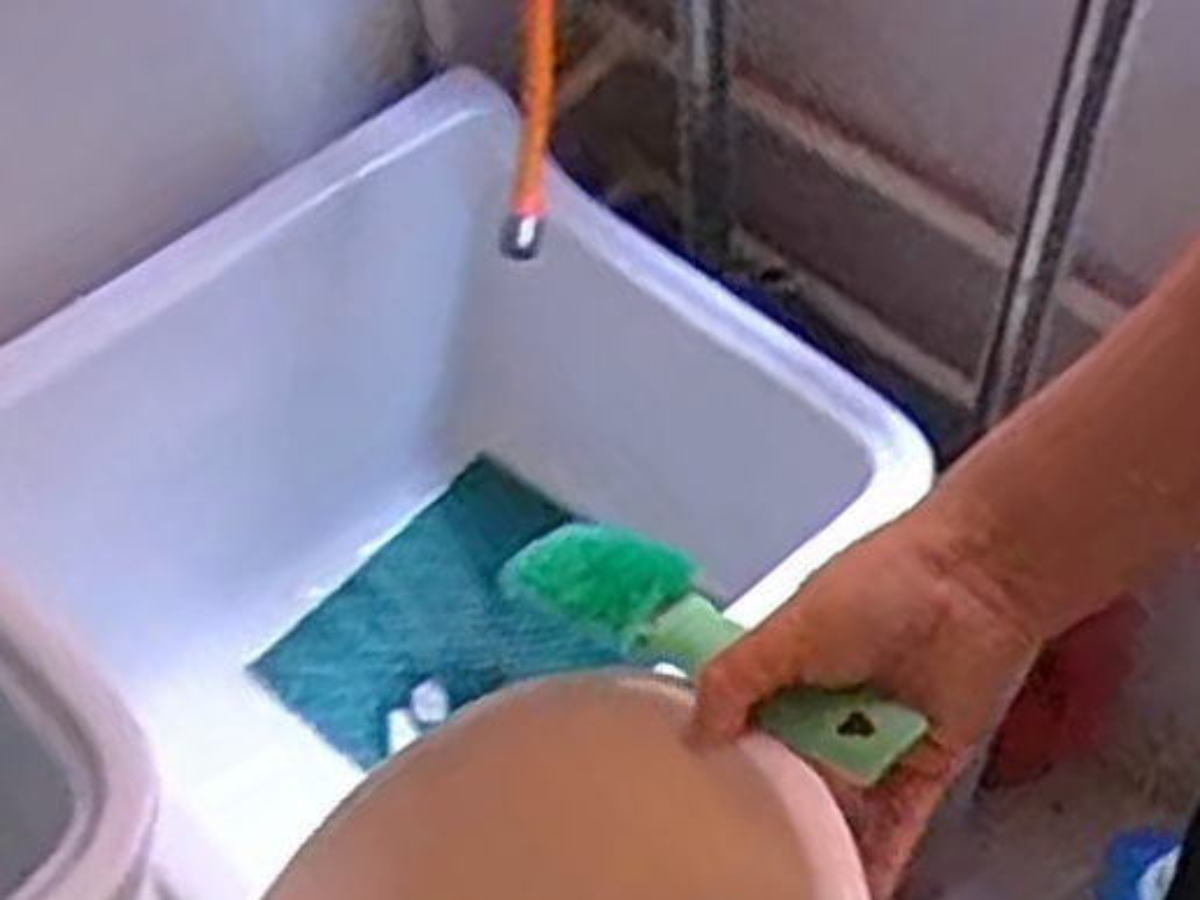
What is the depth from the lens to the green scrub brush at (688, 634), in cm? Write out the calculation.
Opposite edges: (533, 539), (911, 749)
True span across the line of sight ≈ 14.6 cm
Span in pixels = √((911 − 533)² + (749 − 539)²) = 432 px
Focal length ≈ 1760 px
Distance from the camera = focal length × true span ÷ span in pixels = 1760 × 14.6 ÷ 432 = 59.5 cm
